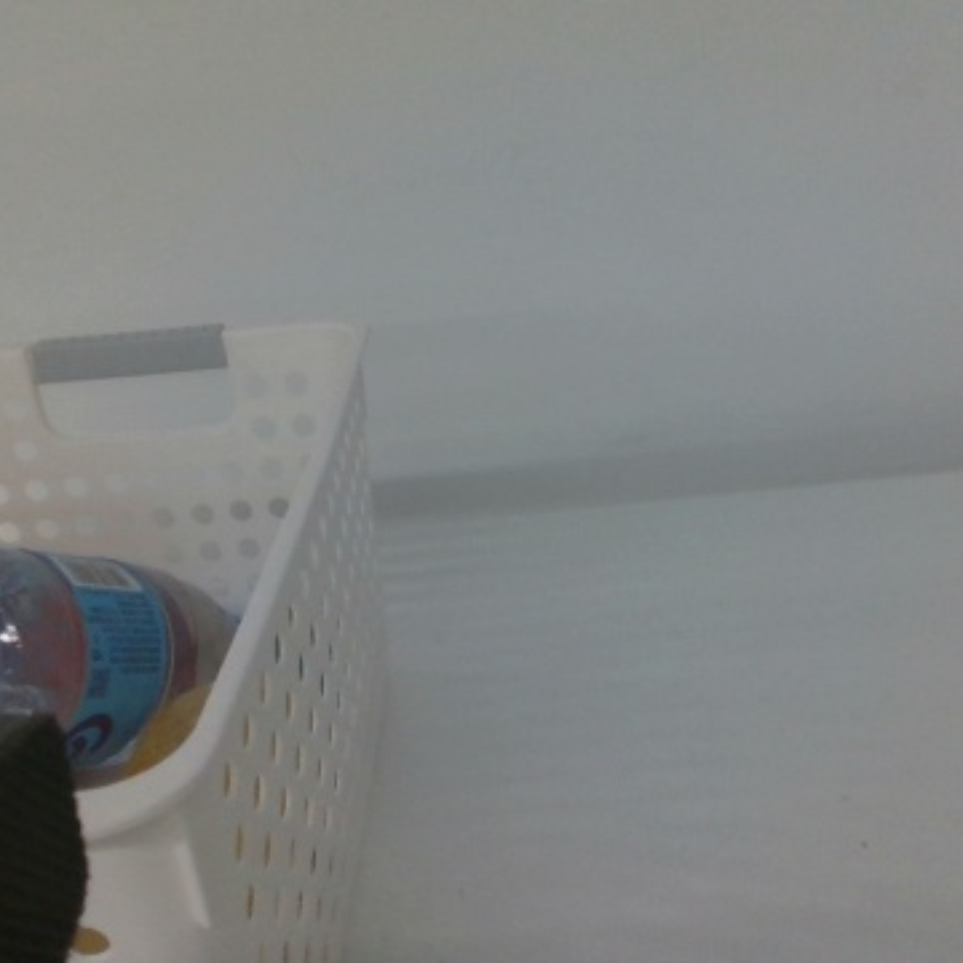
does the gripper's pointing line pass within 40 millimetres of the dustbin seen at (300,616)
Return a boolean. Answer: false
How far forward, along the gripper's axis, is the dustbin seen at (300,616) from the tips of the jaws? Spell it out. Answer: one hundred seventy-two millimetres
